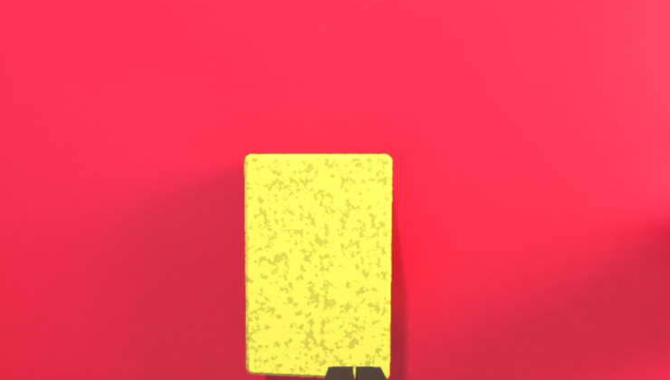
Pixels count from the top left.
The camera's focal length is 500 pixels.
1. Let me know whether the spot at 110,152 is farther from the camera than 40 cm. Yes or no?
no
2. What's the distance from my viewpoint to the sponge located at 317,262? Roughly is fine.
about 22 cm
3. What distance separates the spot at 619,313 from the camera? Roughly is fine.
about 25 cm
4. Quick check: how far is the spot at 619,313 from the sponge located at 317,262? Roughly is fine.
about 15 cm
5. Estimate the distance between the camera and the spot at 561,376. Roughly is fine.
about 25 cm
